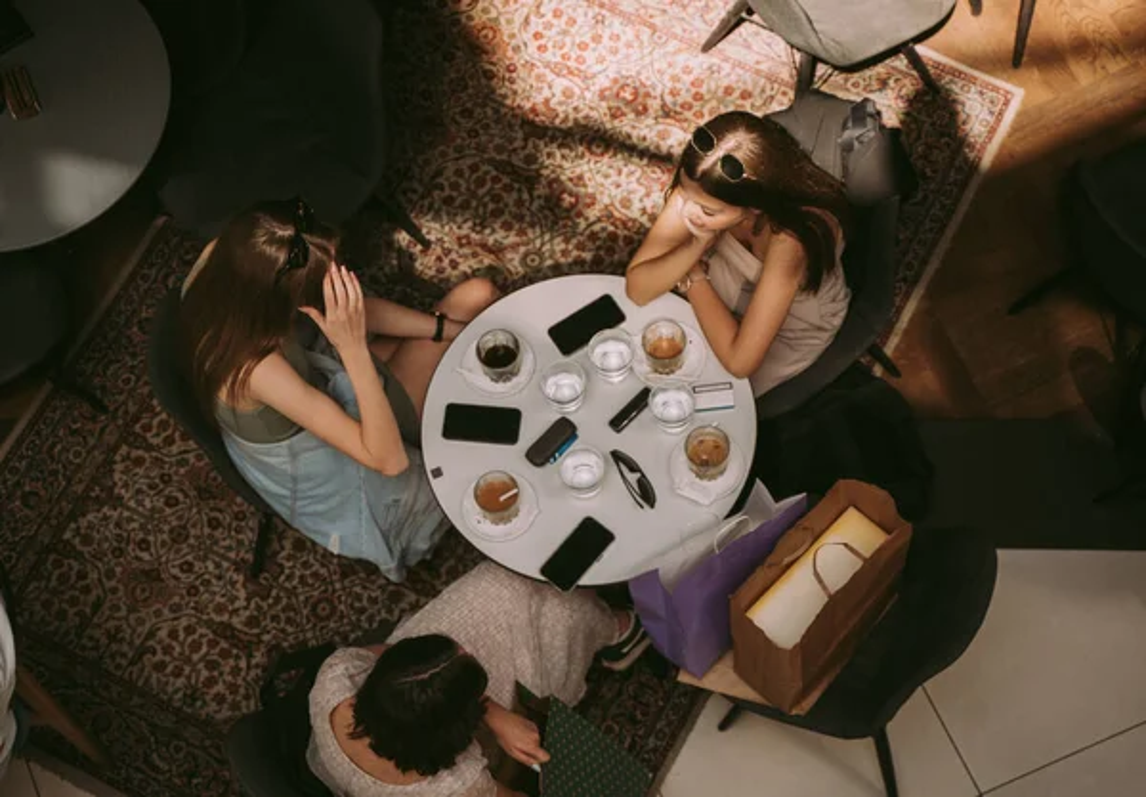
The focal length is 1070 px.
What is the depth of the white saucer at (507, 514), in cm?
256.8
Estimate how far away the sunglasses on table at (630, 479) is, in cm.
258.6
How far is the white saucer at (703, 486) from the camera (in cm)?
257.2
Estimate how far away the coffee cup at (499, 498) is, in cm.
256.2
